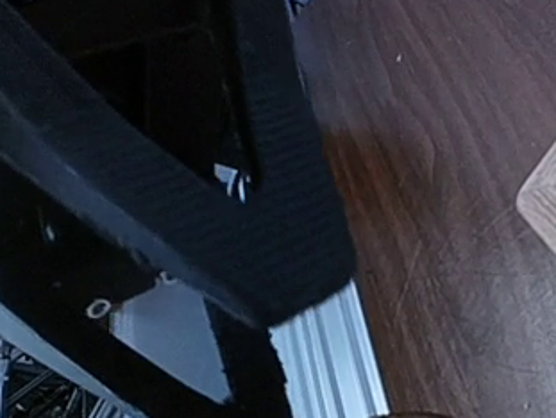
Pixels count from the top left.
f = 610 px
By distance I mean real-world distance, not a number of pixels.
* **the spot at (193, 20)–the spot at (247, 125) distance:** 3.3 centimeters
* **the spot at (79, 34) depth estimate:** 9.3 centimeters
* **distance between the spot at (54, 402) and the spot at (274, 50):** 379.4 centimeters
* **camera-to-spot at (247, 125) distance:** 8.2 centimeters
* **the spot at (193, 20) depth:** 10.4 centimeters
